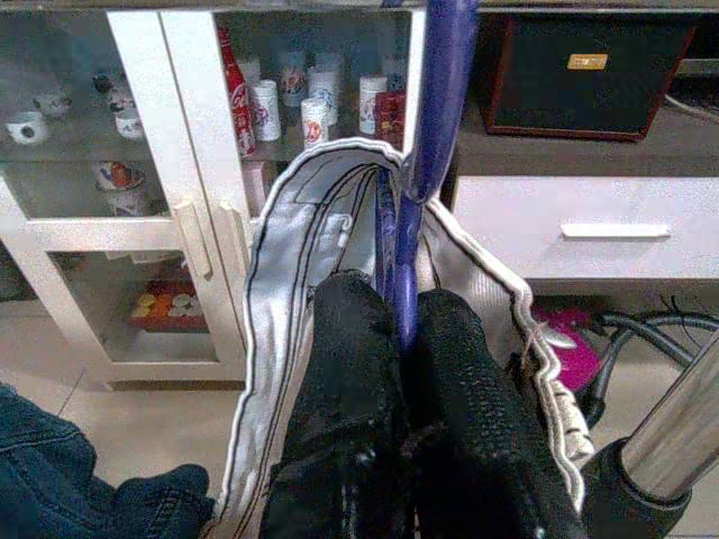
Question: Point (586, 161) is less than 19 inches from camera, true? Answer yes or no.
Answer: no

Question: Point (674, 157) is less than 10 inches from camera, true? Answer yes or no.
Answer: no

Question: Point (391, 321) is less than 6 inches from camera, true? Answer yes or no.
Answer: yes

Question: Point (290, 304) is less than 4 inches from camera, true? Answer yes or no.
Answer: no

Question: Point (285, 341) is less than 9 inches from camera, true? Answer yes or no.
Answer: yes

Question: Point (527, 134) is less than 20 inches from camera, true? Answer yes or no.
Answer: no

